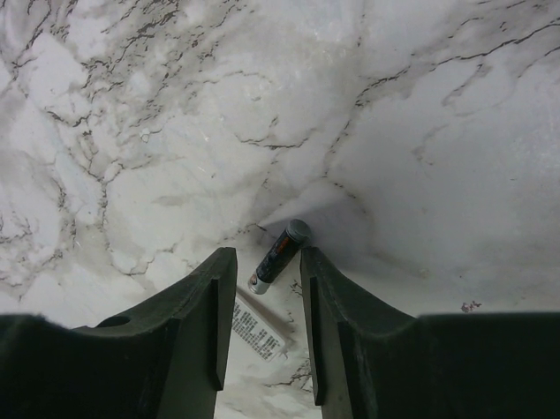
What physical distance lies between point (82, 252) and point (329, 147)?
177mm

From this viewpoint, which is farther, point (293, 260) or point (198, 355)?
point (293, 260)

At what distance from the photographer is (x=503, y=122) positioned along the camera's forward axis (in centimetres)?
10.4

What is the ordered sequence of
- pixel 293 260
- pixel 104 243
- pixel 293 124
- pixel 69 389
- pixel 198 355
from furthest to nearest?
pixel 104 243 > pixel 293 260 > pixel 293 124 > pixel 198 355 > pixel 69 389

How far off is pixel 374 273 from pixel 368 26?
9.2cm

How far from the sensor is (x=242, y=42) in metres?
0.125

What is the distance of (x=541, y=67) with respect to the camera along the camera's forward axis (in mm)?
95

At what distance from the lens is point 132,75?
0.150 m

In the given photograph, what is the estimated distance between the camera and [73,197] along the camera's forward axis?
200 millimetres

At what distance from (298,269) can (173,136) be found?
8.2cm

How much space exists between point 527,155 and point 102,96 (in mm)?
172

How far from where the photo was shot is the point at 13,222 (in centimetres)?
23.6

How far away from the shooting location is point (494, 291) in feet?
0.416

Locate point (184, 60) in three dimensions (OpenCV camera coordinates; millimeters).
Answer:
(-38, -59, 137)

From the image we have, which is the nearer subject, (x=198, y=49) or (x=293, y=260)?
(x=198, y=49)

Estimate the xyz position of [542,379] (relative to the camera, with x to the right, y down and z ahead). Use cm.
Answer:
(2.3, 1.5, 3.0)

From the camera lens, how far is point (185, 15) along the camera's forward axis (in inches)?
5.09

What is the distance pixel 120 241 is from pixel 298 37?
0.149 metres

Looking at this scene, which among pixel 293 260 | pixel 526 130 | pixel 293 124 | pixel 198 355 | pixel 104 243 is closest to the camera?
pixel 198 355

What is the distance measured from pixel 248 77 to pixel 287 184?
0.044m

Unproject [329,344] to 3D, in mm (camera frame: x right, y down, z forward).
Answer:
(10, 28, 72)

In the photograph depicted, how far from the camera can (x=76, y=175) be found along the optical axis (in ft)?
0.626

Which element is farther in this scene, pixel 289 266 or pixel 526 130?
pixel 289 266
